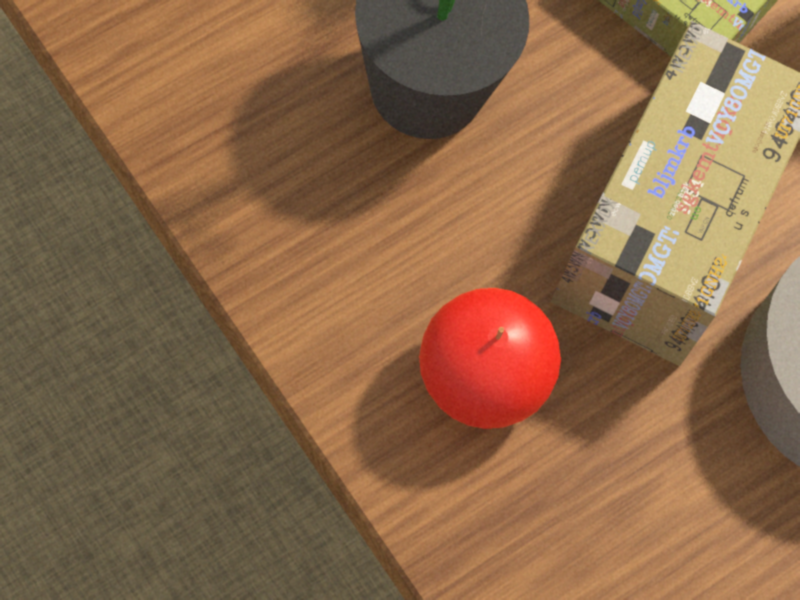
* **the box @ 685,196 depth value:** 87 cm
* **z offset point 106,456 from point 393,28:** 66 cm
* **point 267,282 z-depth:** 92 cm
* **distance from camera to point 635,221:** 86 cm
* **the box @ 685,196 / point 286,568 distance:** 74 cm
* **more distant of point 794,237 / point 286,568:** Point 286,568
